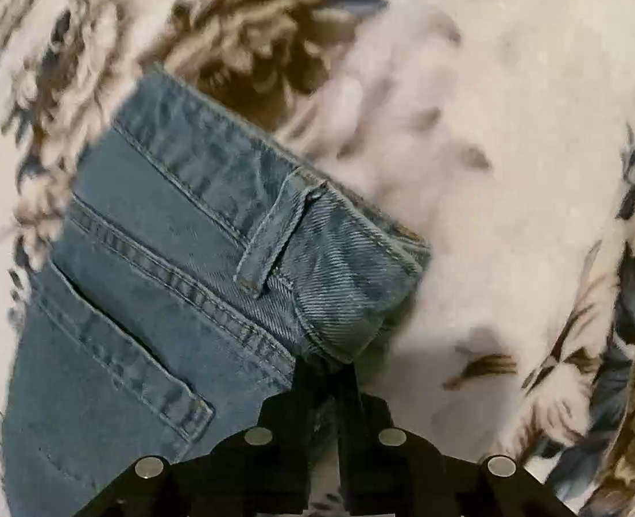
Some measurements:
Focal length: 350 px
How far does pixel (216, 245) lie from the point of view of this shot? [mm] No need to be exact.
142 mm
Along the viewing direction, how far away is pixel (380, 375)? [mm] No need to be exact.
157 mm
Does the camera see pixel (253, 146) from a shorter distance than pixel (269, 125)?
Yes
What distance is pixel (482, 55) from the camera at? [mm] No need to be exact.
149 mm
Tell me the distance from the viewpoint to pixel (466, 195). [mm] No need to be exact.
152 mm
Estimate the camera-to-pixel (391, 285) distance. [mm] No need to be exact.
125 mm
